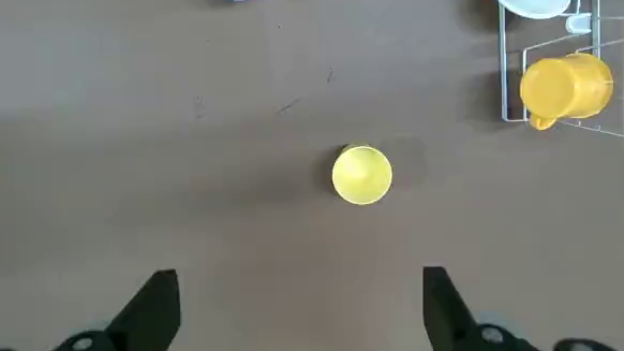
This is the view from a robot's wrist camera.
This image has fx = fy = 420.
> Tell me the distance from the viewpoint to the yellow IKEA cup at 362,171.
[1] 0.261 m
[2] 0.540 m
[2]
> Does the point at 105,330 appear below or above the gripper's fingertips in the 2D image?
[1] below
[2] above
[1]
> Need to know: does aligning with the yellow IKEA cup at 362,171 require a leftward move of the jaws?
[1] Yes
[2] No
[2]
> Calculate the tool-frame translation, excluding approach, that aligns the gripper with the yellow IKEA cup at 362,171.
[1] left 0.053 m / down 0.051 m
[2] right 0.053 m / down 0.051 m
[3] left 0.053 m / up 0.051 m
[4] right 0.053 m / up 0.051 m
[2]
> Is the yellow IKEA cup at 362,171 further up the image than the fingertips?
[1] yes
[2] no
[1]
